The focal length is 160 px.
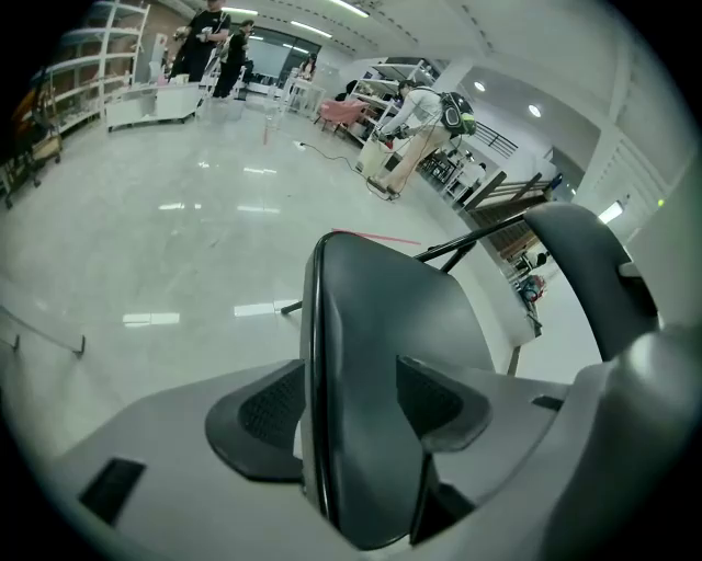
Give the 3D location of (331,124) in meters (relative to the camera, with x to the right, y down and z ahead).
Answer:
(-0.527, -3.557, 3.001)

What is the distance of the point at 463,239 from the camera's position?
1.051 ft

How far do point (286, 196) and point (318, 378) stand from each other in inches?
40.35

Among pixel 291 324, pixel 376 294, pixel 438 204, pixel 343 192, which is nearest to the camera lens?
pixel 376 294

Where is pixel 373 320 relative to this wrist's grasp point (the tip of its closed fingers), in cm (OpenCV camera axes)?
(0.8, -1.8, 2.5)

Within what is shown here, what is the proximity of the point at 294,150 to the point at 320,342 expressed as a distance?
73.86 inches

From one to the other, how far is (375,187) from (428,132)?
78.9cm

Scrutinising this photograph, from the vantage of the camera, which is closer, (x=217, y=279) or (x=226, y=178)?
(x=217, y=279)

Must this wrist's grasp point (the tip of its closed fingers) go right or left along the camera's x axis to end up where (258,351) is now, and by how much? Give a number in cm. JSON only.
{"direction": "left", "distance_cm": 29.1}

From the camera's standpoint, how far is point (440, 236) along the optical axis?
6.300 feet

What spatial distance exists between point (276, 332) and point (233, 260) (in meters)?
0.317

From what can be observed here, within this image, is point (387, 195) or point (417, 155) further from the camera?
point (387, 195)

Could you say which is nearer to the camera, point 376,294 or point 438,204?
point 376,294

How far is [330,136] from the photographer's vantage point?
247.1 centimetres

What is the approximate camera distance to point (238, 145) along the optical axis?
978 mm

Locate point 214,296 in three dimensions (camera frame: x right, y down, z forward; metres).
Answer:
(-0.446, 0.060, 0.434)

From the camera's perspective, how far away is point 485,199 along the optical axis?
3.298 meters

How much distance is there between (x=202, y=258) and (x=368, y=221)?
1.007 m

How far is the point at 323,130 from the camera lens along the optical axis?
2518 millimetres

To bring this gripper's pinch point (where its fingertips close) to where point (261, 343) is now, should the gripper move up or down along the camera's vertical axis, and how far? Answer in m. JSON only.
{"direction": "down", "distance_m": 0.145}

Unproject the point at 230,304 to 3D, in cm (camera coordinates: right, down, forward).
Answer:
(-39.2, 8.4, 45.2)

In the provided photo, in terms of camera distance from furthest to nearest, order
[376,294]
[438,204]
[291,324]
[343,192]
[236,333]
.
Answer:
[438,204]
[343,192]
[291,324]
[236,333]
[376,294]

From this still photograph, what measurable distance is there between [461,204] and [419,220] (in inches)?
110.62

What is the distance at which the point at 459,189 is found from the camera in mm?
3378

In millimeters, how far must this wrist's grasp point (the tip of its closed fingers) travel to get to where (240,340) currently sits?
475

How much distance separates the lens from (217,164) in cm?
75.0

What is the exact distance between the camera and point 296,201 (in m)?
0.903
